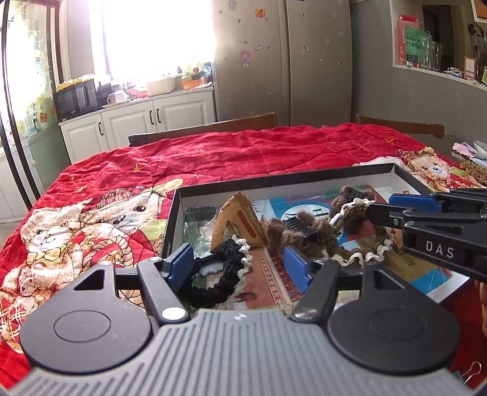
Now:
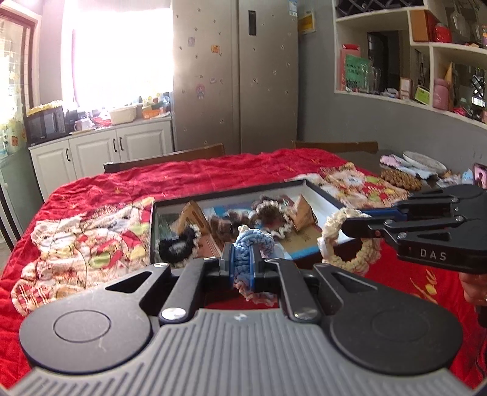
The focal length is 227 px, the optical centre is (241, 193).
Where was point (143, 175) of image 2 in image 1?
[173, 149]
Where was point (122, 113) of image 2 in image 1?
[159, 84]
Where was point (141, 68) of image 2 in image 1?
[180, 38]
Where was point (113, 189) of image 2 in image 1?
[132, 167]
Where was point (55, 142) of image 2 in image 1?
[87, 116]
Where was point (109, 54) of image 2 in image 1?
[143, 25]
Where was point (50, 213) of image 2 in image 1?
[52, 198]
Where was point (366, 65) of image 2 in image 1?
[426, 38]
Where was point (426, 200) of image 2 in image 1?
moved
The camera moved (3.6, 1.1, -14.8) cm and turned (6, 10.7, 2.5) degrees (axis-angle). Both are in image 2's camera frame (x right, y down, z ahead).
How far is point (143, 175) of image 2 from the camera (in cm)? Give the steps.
In image 1: (173, 149)
Lens distortion: too large to triangulate
Estimated depth ≈ 60.0 cm
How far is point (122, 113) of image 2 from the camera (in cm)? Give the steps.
In image 1: (159, 84)
Lens distortion: too large to triangulate
Estimated depth ≈ 160.4 cm
